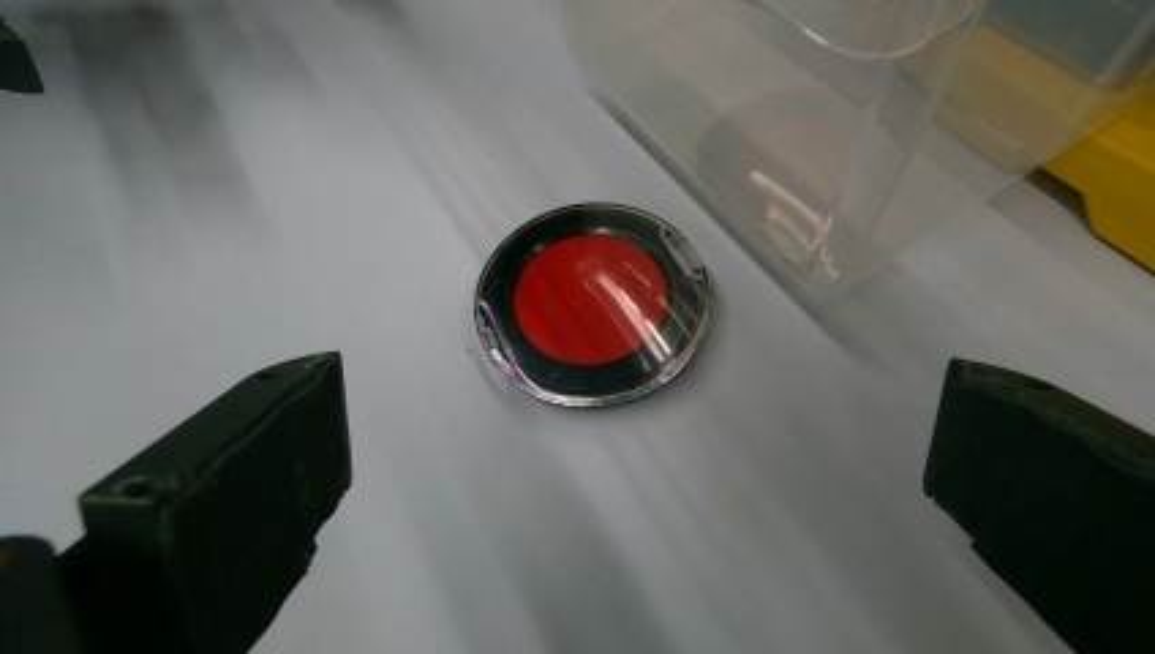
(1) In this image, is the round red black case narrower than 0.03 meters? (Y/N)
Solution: N
